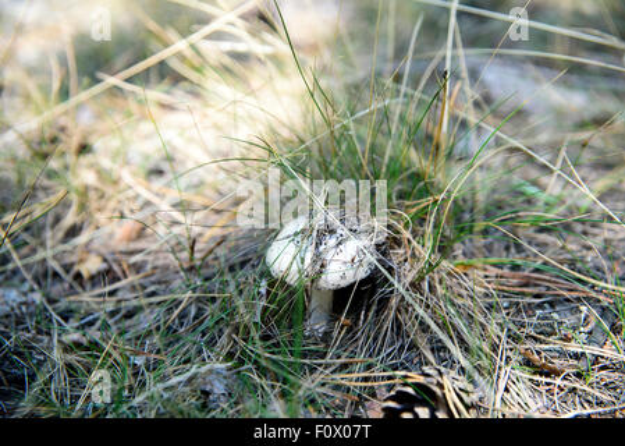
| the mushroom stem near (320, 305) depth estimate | 12.5 inches. |
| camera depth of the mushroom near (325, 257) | 11.5 inches. |
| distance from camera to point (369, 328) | 12.2 inches. |
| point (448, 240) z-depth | 13.5 inches. |
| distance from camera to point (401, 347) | 12.1 inches. |
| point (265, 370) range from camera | 11.4 inches. |
